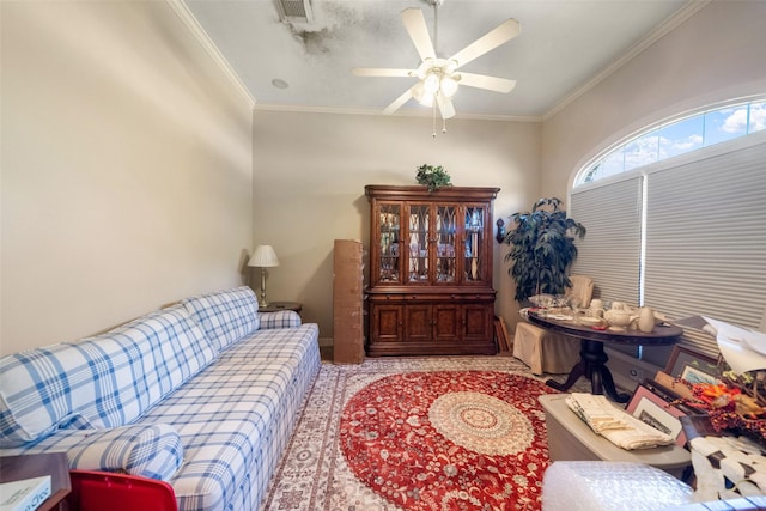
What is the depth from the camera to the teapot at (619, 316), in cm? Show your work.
Opposite edges: (602, 315), (636, 315)
Physical size across the view ≈ 26.1 cm
Apparent size = 636 - 602 = 34 px
Focal length ≈ 270 px
Depth = focal length × physical size / apparent size = 270 × 26.1 / 34 = 207.3 cm
